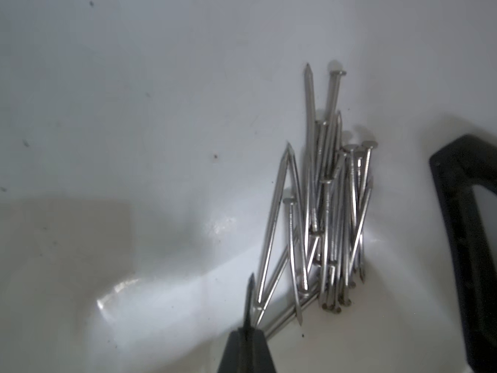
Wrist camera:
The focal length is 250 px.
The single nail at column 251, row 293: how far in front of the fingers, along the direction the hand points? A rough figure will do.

The single nail at column 251, row 293: 0.04 meters.

